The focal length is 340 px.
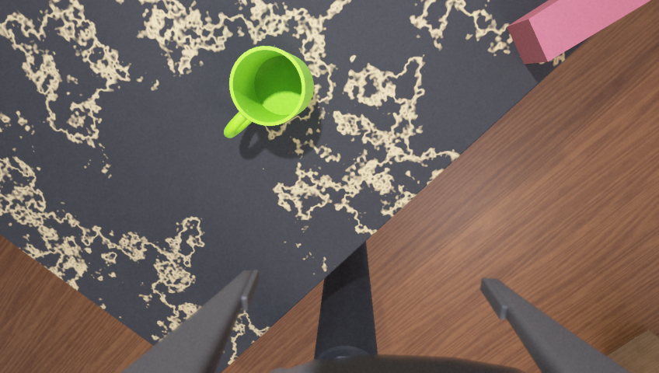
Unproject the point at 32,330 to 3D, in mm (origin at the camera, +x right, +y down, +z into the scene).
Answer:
(-1127, 547, 1296)

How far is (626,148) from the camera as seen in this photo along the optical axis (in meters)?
0.980

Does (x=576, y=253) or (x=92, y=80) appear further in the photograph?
(x=576, y=253)

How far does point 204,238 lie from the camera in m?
0.429

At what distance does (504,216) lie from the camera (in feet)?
3.476

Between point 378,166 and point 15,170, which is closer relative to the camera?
point 378,166

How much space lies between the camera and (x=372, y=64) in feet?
1.174

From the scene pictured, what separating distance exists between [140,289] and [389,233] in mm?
781

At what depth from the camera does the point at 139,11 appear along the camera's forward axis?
1.166 ft

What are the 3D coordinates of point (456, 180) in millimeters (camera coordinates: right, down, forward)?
(385, -18, 1035)

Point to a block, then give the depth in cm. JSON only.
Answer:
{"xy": [564, 26], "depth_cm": 29.9}

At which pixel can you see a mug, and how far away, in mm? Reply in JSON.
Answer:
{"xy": [268, 88], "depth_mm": 367}

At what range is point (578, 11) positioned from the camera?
295mm

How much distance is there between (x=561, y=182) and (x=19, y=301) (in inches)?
74.70

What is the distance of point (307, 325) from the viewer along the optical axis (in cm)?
121.9

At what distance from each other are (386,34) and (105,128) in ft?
1.090

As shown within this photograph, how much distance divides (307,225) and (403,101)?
0.597 feet

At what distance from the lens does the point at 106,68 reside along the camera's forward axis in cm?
37.4
